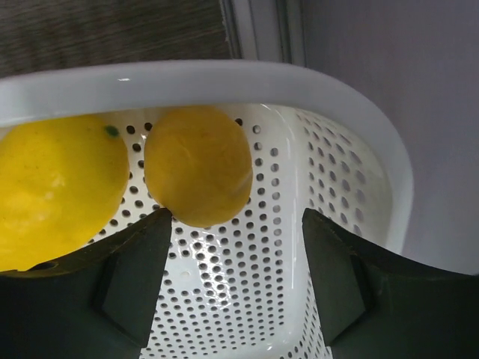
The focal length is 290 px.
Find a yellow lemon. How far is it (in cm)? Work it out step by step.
Location: (198, 171)
Edges: (144, 166), (251, 166)
Size in the image = 251 - 144 = 107 px
True size ≈ 5.6 cm
Depth = focal length * true size / size in the image = 290 * 5.6 / 107 = 15.2 cm
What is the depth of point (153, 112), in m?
0.17
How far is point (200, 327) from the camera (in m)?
0.29
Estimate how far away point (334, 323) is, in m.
0.10
